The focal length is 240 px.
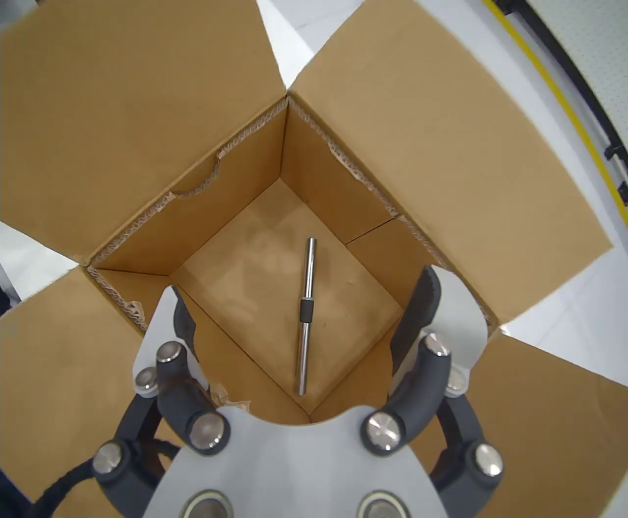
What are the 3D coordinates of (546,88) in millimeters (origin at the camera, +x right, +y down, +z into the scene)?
(1529, -1134, 1308)

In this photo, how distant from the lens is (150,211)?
0.650 ft

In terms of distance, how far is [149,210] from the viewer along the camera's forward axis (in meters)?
0.197

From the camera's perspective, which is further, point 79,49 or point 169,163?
point 169,163

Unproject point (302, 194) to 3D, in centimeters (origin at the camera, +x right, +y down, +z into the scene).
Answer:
(-0.7, -10.2, 35.1)

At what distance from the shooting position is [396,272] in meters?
0.301

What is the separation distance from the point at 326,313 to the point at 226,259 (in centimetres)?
16.8

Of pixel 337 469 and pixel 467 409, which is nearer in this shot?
pixel 337 469

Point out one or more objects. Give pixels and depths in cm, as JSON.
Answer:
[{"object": "metal rod", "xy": [305, 313], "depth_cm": 34.2}, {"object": "cardboard box", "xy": [343, 147], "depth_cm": 21.7}]

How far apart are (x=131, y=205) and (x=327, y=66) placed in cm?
20.9

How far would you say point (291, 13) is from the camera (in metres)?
1.082

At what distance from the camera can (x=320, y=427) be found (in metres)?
0.061

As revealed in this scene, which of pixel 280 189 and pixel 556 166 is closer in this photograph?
pixel 556 166

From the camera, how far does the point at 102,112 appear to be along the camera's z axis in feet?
0.482

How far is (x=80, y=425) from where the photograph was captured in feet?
0.525

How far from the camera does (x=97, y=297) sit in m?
0.183

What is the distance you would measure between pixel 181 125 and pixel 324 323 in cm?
29.9

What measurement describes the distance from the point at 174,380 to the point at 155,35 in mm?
207
